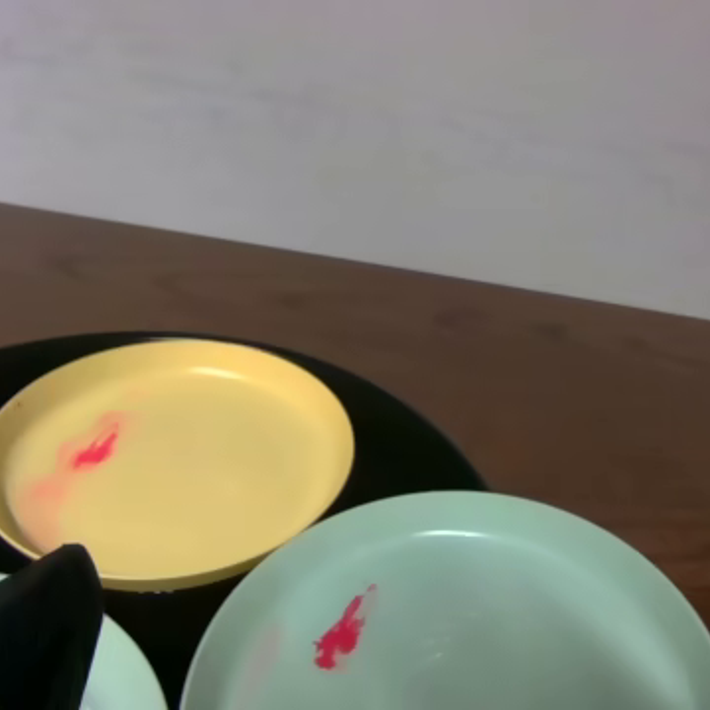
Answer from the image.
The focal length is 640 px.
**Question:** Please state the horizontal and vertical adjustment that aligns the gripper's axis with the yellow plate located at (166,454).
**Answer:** left by 12.5 centimetres, down by 12.1 centimetres

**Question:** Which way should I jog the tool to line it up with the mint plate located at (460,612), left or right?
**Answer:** right

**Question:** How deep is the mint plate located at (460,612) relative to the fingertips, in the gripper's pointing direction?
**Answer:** 13.3 centimetres

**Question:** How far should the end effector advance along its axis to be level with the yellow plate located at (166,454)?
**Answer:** 21.6 centimetres

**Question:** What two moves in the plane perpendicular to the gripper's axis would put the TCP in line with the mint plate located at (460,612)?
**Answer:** right by 2.7 centimetres, down by 14.5 centimetres

